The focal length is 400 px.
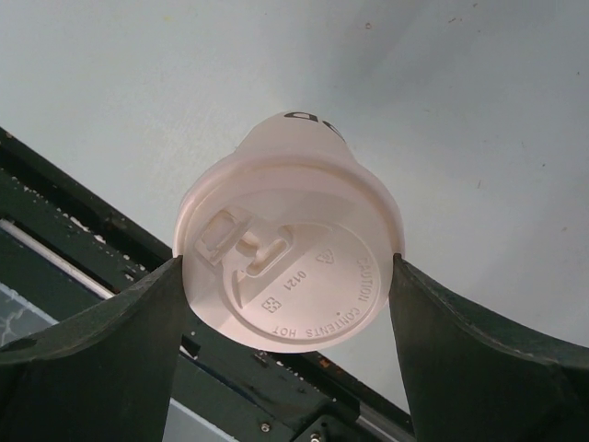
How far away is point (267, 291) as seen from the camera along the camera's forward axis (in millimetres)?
147

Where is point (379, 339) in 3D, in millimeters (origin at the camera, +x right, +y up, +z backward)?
(79, -110, -367)

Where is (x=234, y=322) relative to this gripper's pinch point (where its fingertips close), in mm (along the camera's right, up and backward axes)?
(-21, -22, -3)

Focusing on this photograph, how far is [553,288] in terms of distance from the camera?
325 mm

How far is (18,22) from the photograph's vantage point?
1.044 feet

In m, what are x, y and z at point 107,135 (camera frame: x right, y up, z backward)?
(-0.162, 0.073, -0.340)

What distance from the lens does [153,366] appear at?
0.344 feet

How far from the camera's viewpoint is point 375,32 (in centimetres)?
28.1

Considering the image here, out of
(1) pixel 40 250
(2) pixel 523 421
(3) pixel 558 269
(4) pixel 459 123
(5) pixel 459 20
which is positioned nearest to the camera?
(2) pixel 523 421

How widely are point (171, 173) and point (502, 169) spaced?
267 mm

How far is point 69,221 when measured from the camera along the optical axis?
37.4 cm

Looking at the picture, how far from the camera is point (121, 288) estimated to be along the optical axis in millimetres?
390

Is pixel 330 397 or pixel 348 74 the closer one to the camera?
pixel 348 74

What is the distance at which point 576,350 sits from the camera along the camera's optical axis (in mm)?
69

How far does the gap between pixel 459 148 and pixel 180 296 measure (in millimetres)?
246

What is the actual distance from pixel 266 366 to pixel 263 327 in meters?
0.264

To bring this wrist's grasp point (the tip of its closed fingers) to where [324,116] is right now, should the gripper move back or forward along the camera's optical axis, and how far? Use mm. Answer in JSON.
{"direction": "forward", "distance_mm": 156}

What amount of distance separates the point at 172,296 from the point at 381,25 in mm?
246

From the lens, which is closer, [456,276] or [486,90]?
[486,90]

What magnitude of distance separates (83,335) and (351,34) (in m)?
0.271

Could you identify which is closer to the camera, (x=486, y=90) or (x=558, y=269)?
(x=486, y=90)

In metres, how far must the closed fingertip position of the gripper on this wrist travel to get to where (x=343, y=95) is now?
0.191

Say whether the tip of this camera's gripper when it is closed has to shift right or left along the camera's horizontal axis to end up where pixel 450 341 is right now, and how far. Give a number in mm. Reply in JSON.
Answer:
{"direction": "right", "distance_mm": 38}

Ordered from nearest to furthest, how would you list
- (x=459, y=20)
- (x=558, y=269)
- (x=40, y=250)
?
1. (x=459, y=20)
2. (x=558, y=269)
3. (x=40, y=250)

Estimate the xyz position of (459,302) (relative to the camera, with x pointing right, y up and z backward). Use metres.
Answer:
(0.042, -0.021, -0.100)

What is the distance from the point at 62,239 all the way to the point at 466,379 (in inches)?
15.66

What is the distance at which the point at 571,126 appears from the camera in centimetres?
28.2
